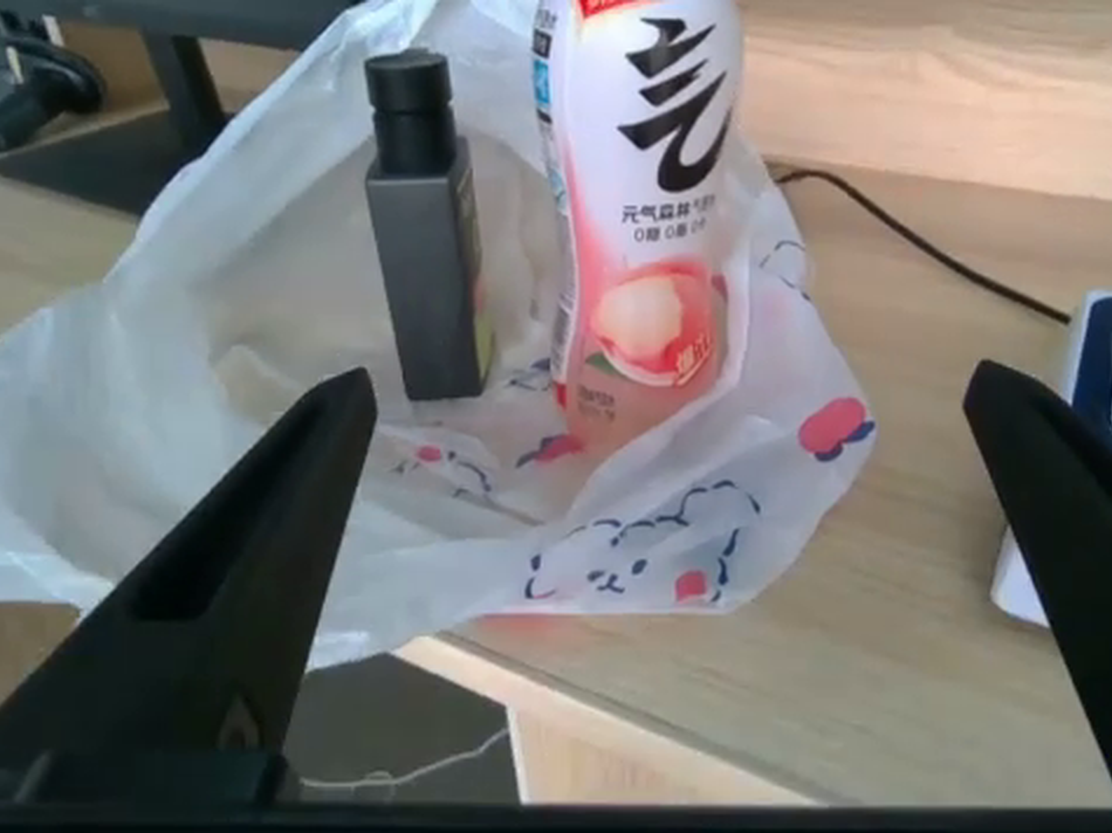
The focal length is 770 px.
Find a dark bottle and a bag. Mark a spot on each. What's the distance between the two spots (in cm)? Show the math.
Dark bottle: at (422, 202), depth ≈ 28.1 cm
Bag: at (99, 417), depth ≈ 28.7 cm
Difference in the image plane ≈ 14.8 cm
Depth difference = 28.7 - 28.1 = 0.6 cm
Distance = √(difference in the image plane² + depth difference²) = √(14.8² + 0.6²) = 14.8 cm
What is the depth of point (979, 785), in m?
0.230
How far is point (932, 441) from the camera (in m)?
0.346
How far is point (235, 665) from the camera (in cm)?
7.5
